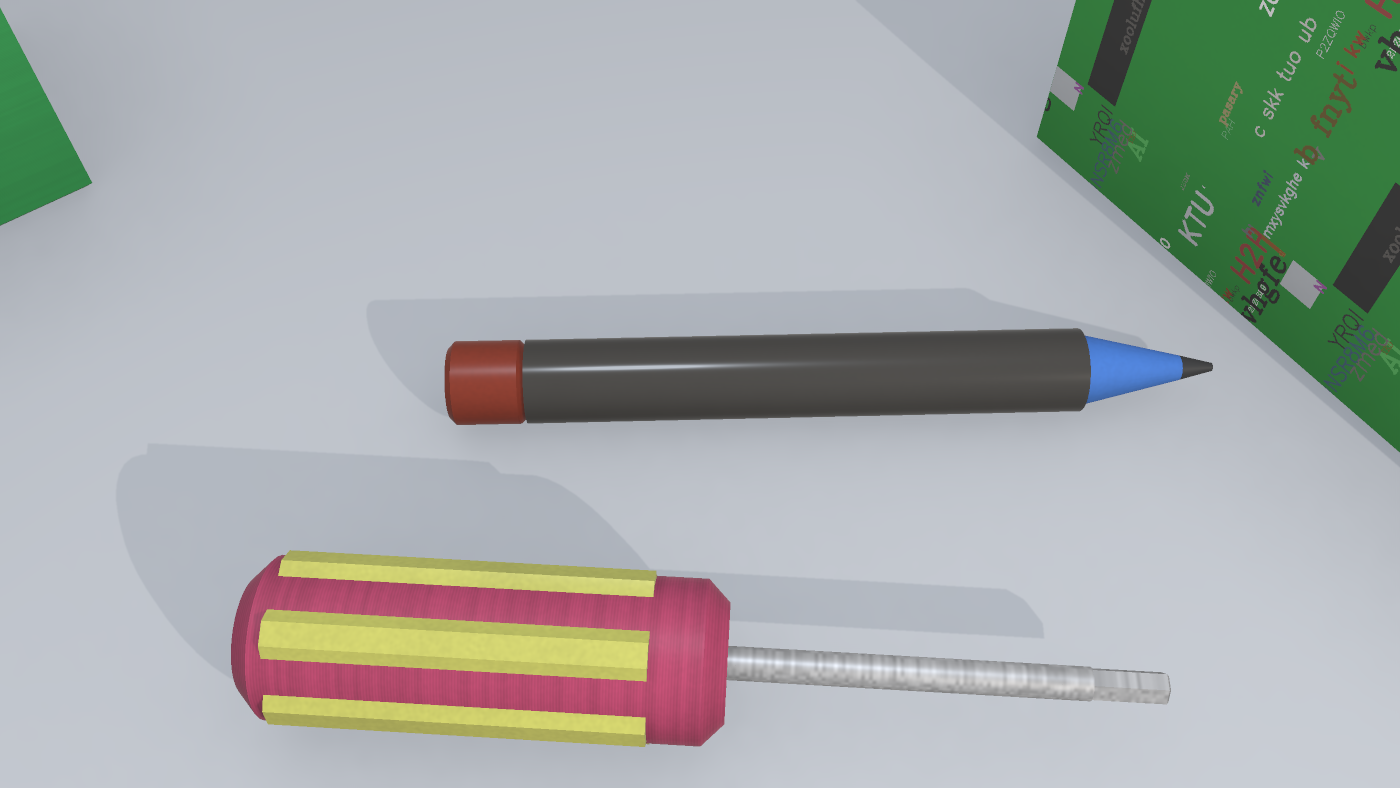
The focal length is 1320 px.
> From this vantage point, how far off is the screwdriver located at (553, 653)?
Measured from the camera, the screwdriver located at (553, 653) is 165 millimetres away.
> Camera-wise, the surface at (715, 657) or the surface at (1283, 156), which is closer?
In this photo, of the surface at (715, 657) and the surface at (1283, 156), the one closer to the camera is the surface at (715, 657).
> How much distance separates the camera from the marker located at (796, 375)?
The photo places the marker located at (796, 375) at a depth of 204 millimetres.
